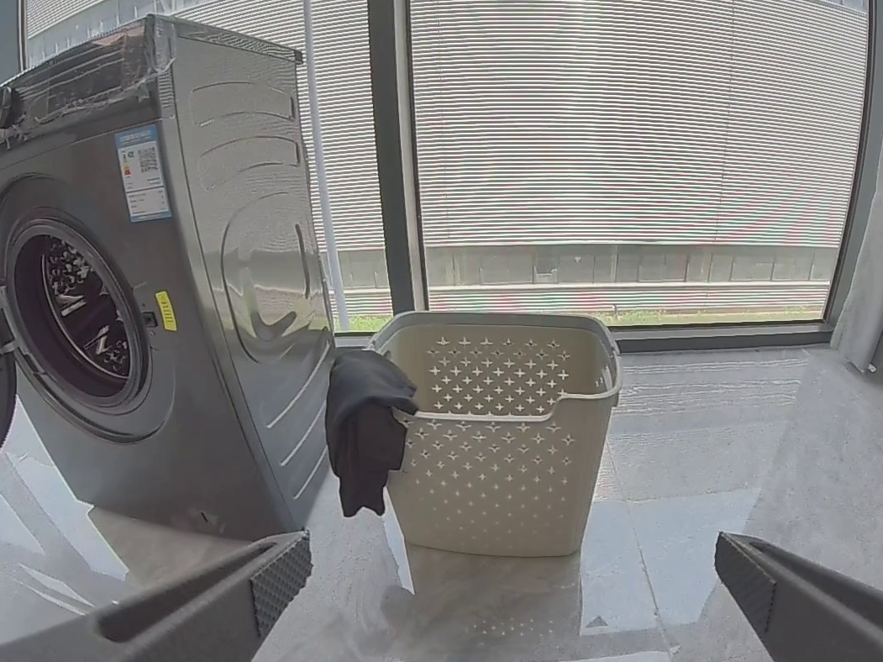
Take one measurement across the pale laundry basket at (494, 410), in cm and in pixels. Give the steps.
Physical span ≈ 41.5 cm
Endpoints: (493, 554), (496, 312)
Apparent span = √((496 − 493)² + (554 − 312)²) = 242 px
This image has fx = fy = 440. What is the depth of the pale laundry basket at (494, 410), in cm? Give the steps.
Distance = focal length × physical span ÷ apparent span = 440 × 41.5 ÷ 242 = 75.5 cm
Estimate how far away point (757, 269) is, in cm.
131.5
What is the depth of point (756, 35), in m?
1.00
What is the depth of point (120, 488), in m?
0.64
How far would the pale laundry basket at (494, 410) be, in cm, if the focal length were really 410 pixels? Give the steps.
Distance = focal length × physical span ÷ apparent span = 410 × 41.5 ÷ 242 = 70.3 cm
